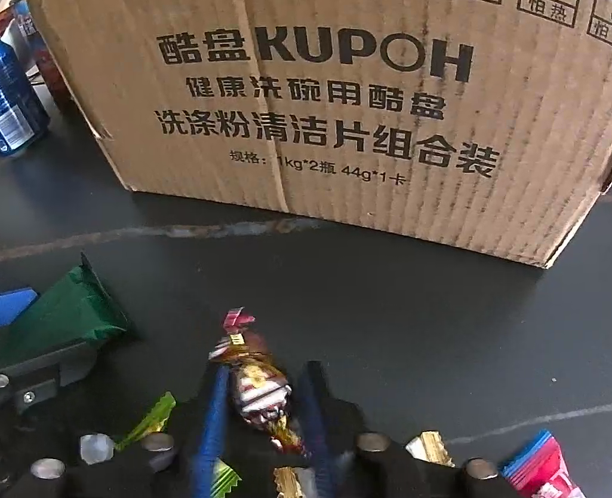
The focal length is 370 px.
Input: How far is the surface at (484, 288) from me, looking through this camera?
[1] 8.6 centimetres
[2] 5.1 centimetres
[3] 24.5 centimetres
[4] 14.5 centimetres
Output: 4
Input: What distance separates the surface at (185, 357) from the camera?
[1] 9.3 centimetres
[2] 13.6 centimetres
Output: 2
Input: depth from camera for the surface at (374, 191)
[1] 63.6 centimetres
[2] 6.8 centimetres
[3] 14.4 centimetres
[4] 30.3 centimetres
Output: 3
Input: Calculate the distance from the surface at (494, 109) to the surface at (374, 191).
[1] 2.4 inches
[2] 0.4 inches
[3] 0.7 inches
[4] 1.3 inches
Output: 1
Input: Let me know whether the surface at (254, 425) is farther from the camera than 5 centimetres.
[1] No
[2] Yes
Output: 2
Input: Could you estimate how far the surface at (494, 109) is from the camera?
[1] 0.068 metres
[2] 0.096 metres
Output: 2
